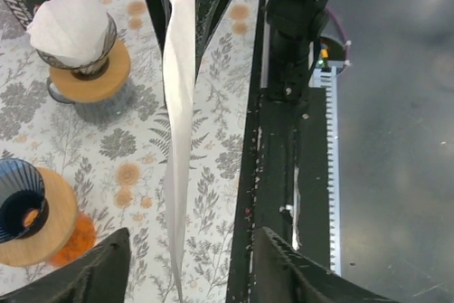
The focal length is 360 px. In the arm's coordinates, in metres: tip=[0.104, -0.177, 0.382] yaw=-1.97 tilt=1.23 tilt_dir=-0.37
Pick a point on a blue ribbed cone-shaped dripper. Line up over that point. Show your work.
Blue ribbed cone-shaped dripper: pixel (1, 206)
Where the gripper would land: (215, 301)
Gap right in the image ~ -0.244 m
Gap up in the image ~ 0.096 m
Image right, in the arm's axes = (cos(yaw), sin(yaw)) = (cos(-1.97), sin(-1.97)) = (-0.389, -0.921)
Image up, in the arm's axes = (-sin(yaw), cos(yaw)) = (0.921, -0.389)
Move = gap right * image right + gap up * image up = -0.244 * (-0.389, -0.921) + 0.096 * (0.921, -0.389) = (0.183, 0.187) m
New position = tip + move = (0.104, -0.177) + (0.183, 0.187) = (0.287, 0.010) m
Length of the move = sqrt(0.183**2 + 0.187**2) = 0.262 m
Lined up to begin with (within 0.02 m)? 0.262 >= 0.02, so no
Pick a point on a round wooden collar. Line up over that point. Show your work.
Round wooden collar: pixel (95, 90)
Where the gripper would land: (215, 301)
Gap right in the image ~ -0.165 m
Gap up in the image ~ 0.282 m
Image right, in the arm's axes = (cos(yaw), sin(yaw)) = (cos(-1.97), sin(-1.97)) = (-0.389, -0.921)
Image up, in the arm's axes = (-sin(yaw), cos(yaw)) = (0.921, -0.389)
Move = gap right * image right + gap up * image up = -0.165 * (-0.389, -0.921) + 0.282 * (0.921, -0.389) = (0.324, 0.042) m
New position = tip + move = (0.104, -0.177) + (0.324, 0.042) = (0.428, -0.135) m
Length of the move = sqrt(0.324**2 + 0.042**2) = 0.327 m
Lined up to begin with (within 0.02 m)? 0.327 >= 0.02, so no
